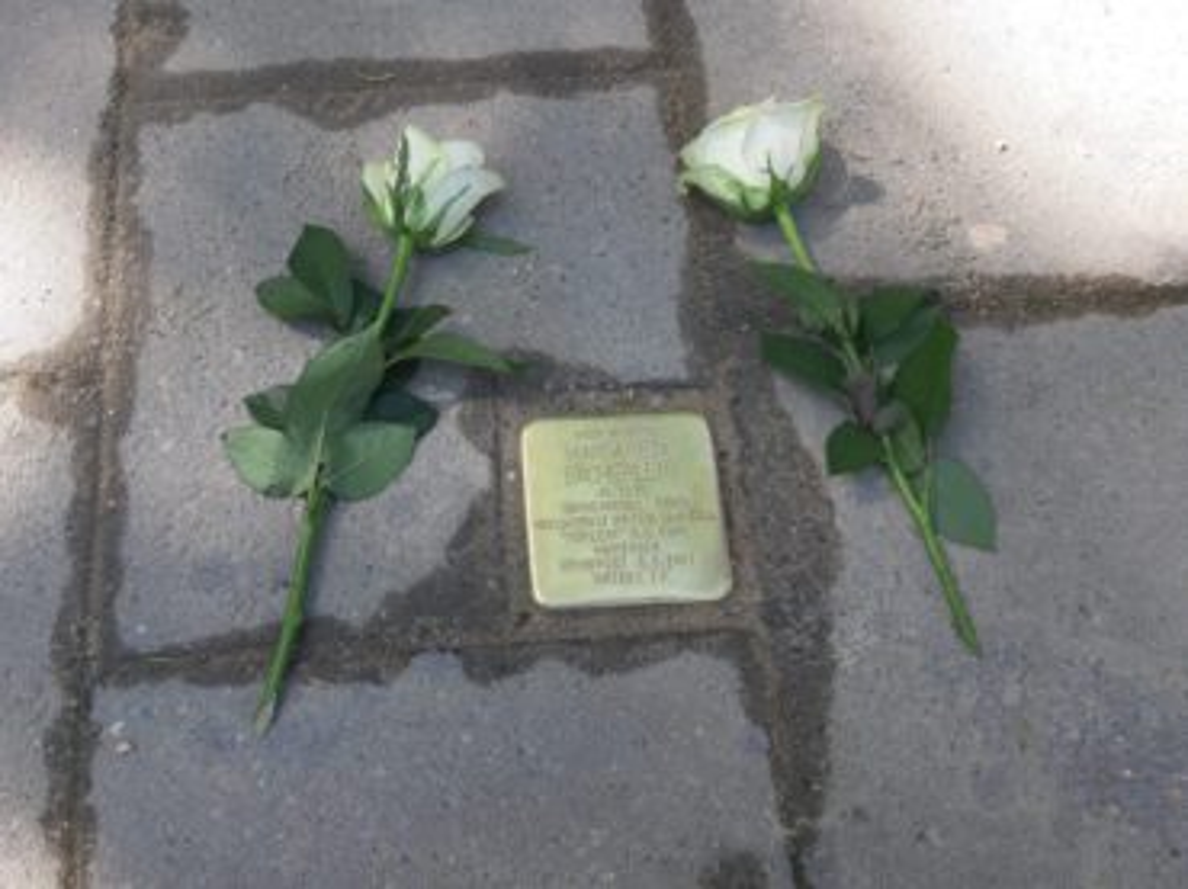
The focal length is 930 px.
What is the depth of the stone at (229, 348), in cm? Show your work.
Edge pixels: (135, 366), (686, 366)
Real size ≈ 30.4 cm
Size in pixels = 686 - 135 = 551 px
Distance = focal length · real size / size in pixels = 930 · 30.4 / 551 = 51.3 cm
